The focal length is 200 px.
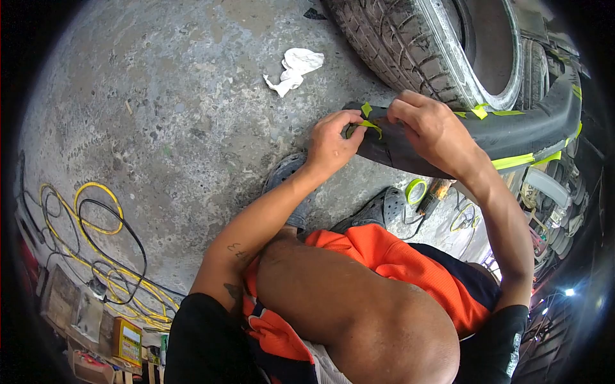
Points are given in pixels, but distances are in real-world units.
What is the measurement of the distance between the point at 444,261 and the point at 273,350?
0.300 metres

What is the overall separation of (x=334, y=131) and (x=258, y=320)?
275mm

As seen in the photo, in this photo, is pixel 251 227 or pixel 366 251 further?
pixel 366 251

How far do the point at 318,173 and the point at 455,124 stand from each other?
221 mm

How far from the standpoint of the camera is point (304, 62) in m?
0.300

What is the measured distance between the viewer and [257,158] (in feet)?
1.270

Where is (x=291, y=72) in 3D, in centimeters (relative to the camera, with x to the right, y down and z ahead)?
(-4.3, -23.3, 30.0)

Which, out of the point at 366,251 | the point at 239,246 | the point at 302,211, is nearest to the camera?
the point at 239,246

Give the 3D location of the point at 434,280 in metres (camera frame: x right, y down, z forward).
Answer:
(0.174, 0.115, 0.231)

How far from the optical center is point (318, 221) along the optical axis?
0.543 m

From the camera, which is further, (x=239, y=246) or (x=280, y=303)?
(x=239, y=246)

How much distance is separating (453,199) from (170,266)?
113.4 centimetres

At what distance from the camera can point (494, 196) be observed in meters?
0.171

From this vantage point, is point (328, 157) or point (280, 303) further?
point (328, 157)

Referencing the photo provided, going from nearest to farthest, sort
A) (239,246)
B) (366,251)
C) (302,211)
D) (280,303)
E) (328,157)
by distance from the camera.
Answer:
(280,303) → (239,246) → (328,157) → (366,251) → (302,211)

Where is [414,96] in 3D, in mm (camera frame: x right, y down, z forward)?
(120, -126, 190)

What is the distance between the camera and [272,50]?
0.909 feet

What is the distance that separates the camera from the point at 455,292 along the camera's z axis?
209mm

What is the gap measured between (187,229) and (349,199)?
1.427ft

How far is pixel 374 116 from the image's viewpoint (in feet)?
1.067

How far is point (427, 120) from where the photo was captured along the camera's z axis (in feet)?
0.594

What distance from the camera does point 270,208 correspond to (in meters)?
0.310

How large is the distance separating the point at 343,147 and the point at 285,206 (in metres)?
0.135
